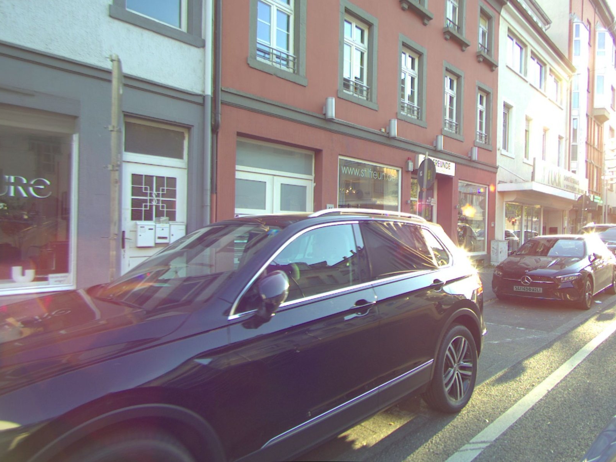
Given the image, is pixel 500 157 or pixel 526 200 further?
pixel 526 200

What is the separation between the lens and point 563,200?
1861 centimetres

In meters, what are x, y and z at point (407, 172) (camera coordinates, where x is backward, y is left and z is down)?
(-10.52, -2.78, -1.56)

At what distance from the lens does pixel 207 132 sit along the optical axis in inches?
255

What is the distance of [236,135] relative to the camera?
700 cm

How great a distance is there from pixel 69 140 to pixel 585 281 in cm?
909

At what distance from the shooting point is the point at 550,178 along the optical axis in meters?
14.9

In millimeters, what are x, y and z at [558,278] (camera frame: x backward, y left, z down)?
(-7214, -4826, 889)

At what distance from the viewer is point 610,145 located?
89.5 feet

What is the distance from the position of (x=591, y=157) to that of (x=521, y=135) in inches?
467

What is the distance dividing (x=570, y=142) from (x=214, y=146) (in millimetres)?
21375

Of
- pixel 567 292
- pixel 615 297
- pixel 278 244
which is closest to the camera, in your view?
pixel 278 244

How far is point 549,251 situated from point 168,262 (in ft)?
32.1

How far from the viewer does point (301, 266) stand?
12.7 feet

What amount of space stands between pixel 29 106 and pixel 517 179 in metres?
14.6

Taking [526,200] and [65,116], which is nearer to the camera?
[65,116]

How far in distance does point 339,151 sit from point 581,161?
19.1 metres

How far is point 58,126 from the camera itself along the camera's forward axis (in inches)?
209

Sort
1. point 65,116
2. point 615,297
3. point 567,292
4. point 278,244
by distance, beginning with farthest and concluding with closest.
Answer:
1. point 615,297
2. point 567,292
3. point 65,116
4. point 278,244

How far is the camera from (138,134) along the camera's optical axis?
605cm

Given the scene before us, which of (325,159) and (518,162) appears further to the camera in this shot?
(518,162)

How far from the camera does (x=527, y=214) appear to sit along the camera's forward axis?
53.8 ft

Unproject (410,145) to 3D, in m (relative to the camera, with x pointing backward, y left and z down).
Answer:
(-10.52, -2.86, -2.28)
